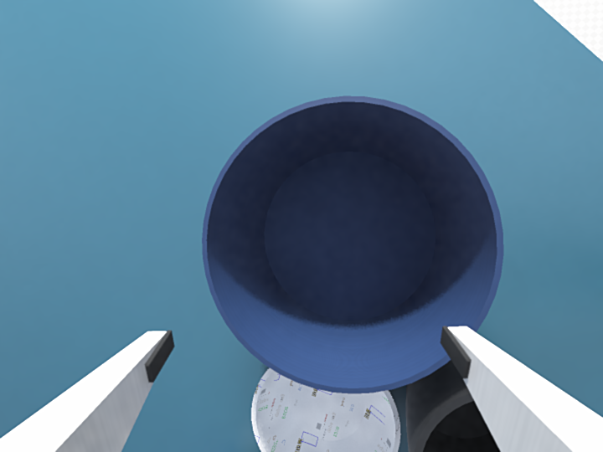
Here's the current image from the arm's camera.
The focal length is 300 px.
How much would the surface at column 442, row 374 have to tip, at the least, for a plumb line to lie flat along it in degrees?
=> approx. 6°
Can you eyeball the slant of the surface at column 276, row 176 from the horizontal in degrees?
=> approx. 86°
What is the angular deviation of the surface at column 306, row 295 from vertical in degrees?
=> approx. 90°
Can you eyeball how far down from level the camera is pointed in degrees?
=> approx. 79°
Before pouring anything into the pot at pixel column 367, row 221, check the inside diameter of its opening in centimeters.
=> approx. 18.1 cm
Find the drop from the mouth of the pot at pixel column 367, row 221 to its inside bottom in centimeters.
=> approx. 10.8 cm
